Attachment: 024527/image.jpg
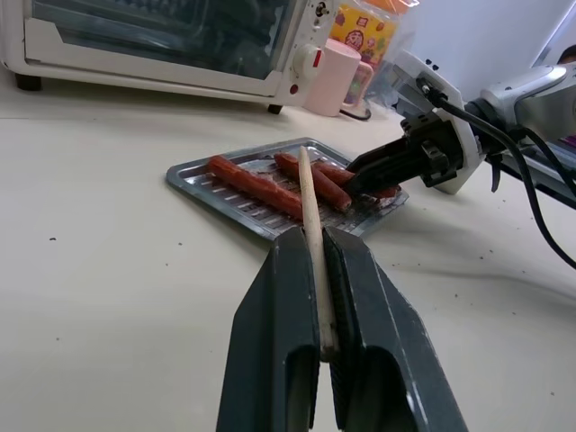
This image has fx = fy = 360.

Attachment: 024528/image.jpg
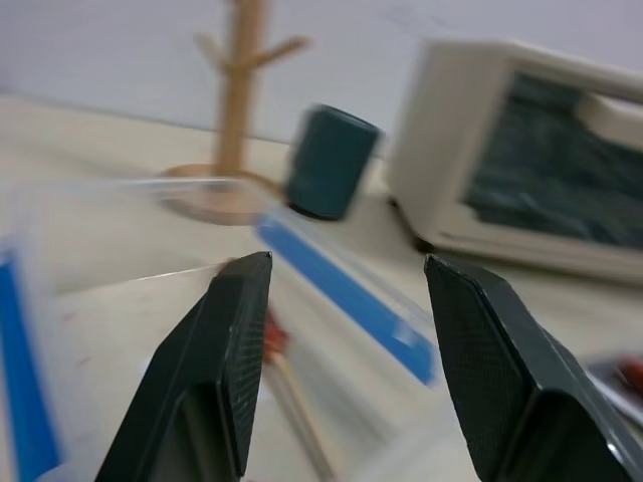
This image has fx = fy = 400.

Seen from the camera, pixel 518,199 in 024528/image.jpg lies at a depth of 35cm.
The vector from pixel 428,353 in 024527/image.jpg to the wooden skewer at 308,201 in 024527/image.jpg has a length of 7cm.
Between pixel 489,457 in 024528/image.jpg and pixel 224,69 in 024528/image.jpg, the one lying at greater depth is pixel 224,69 in 024528/image.jpg.
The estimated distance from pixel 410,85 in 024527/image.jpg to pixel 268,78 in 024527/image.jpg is 19cm.
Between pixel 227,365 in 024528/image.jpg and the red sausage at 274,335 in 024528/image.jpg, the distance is 17cm.
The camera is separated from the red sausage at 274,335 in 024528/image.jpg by 23cm.
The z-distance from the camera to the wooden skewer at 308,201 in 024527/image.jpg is 12cm.
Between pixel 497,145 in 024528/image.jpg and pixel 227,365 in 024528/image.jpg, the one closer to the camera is pixel 227,365 in 024528/image.jpg.
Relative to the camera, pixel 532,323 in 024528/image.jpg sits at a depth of 7cm.
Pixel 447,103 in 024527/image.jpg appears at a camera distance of 30cm.
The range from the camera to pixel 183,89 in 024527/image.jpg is 37cm.
